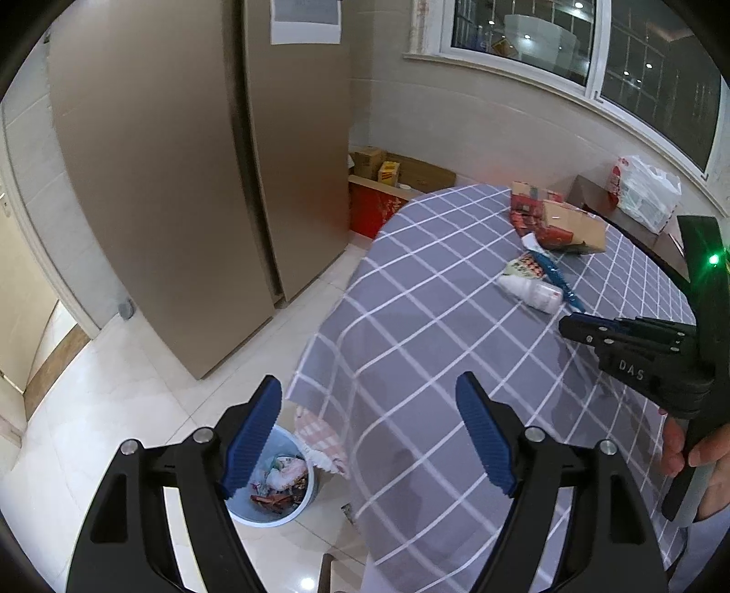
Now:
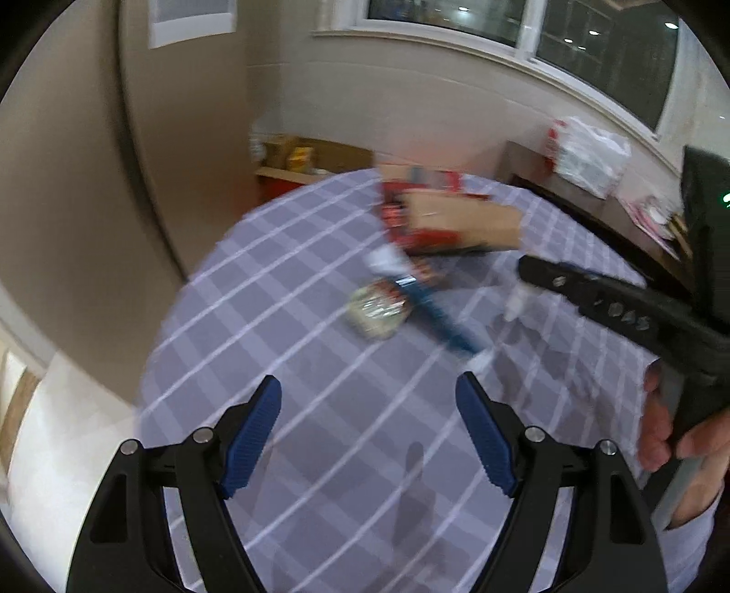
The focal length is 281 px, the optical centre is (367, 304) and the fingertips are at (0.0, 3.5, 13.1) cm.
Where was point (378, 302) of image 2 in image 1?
[524, 269]
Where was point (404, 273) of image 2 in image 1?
[542, 253]
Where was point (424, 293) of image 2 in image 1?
[555, 268]
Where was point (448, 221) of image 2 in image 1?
[566, 225]
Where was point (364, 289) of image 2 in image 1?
[516, 260]
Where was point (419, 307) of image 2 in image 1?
[549, 277]
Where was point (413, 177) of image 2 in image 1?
[532, 194]
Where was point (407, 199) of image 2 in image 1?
[543, 206]
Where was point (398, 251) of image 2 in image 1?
[534, 240]
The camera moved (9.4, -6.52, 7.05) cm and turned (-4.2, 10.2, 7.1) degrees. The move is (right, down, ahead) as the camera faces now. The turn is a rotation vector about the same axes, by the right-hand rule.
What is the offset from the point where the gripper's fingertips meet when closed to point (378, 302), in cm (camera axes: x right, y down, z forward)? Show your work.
In image 1: (524, 269)
Lens distortion: too large to triangulate
Depth ≈ 18.2 cm
Right of the camera = (x - centre x) × depth / focal length = (378 - 367) × 18.2 / 281 = 0.7 cm
Down from the camera = (y - centre y) × depth / focal length = (302 - 304) × 18.2 / 281 = -0.1 cm
Offset = (right, down, depth) - fingertips = (0.7, -0.1, 18.2) - (0.0, 3.5, 13.1) = (0.7, -3.6, 5.1) cm
Would closing now pinch that exact spot? no
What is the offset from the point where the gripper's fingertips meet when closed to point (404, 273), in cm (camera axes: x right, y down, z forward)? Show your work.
In image 1: (542, 253)
Lens distortion: too large to triangulate
Depth ≈ 18.3 cm
Right of the camera = (x - centre x) × depth / focal length = (404 - 367) × 18.3 / 281 = 2.4 cm
Down from the camera = (y - centre y) × depth / focal length = (273 - 304) × 18.3 / 281 = -2.0 cm
Offset = (right, down, depth) - fingertips = (2.4, -2.0, 18.3) - (0.0, 3.5, 13.1) = (2.4, -5.5, 5.2) cm
Would closing now pinch that exact spot? no
